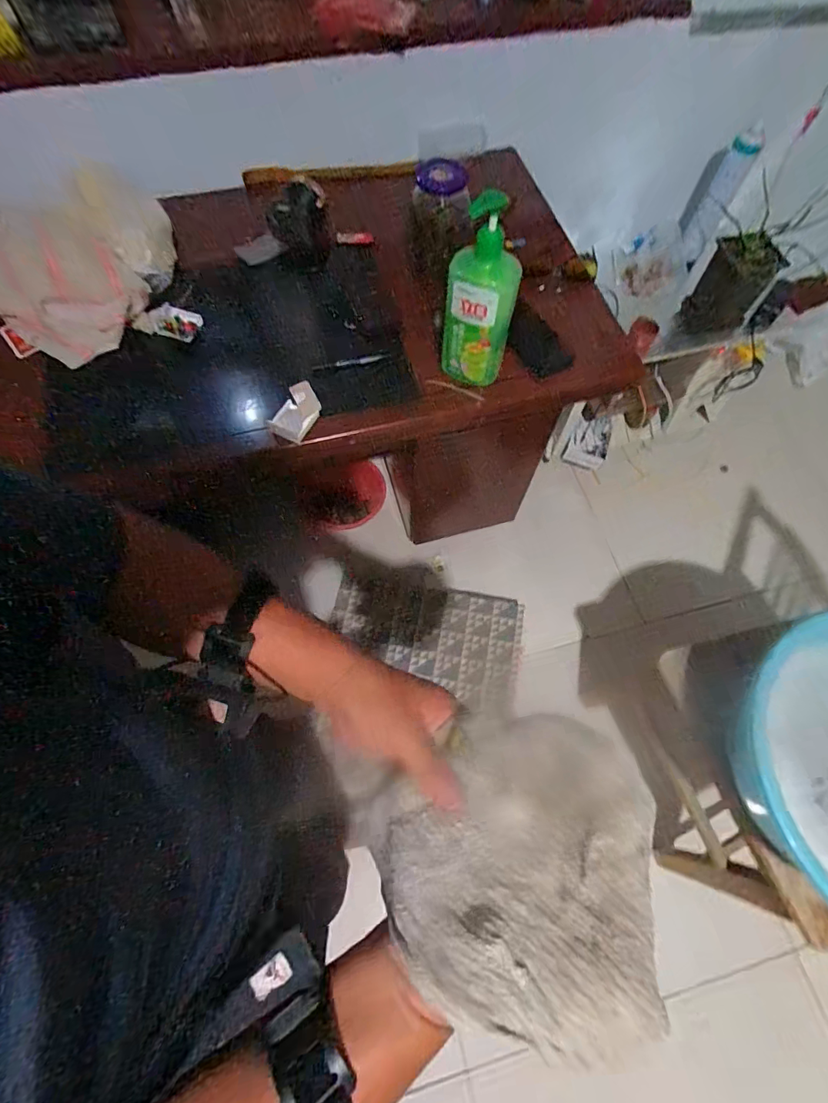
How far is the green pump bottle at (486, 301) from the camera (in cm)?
67.7
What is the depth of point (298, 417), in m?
0.73
